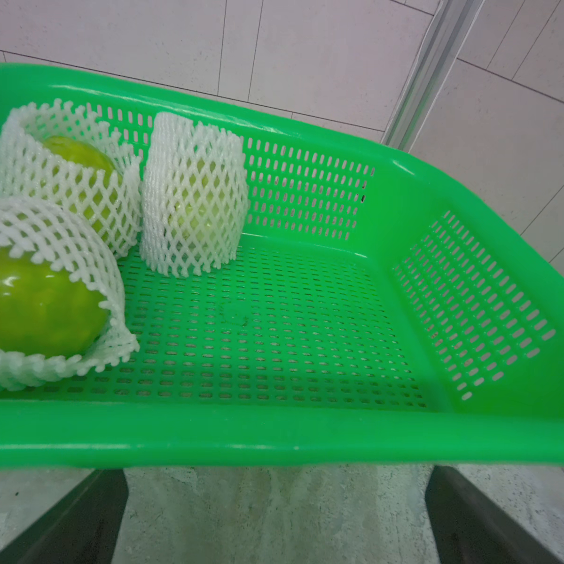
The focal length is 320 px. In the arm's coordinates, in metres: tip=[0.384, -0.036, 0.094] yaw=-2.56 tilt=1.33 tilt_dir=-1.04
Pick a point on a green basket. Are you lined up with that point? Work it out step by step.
Green basket: at (386, 335)
Spot straight below the gripper: (275, 479)
Gap right in the picture: about 0.103 m
Gap up in the picture: about 0.137 m
Picture right, in the arm's axes = (cos(yaw), sin(yaw)) = (cos(-2.56), sin(-2.56)) = (-0.836, -0.549)
Picture up, in the arm's axes = (-sin(yaw), cos(yaw)) = (0.549, -0.836)
Move = gap right * picture right + gap up * picture up = 0.103 * (-0.836, -0.549) + 0.137 * (0.549, -0.836) = (-0.011, -0.171) m
New position = tip + move = (0.384, -0.036) + (-0.011, -0.171) = (0.373, -0.207) m
Distance to move = sqrt((-0.011)^2 + (-0.171)^2) = 0.171 m
Lined up (within 0.02 m)? 0.171 >= 0.02, so no
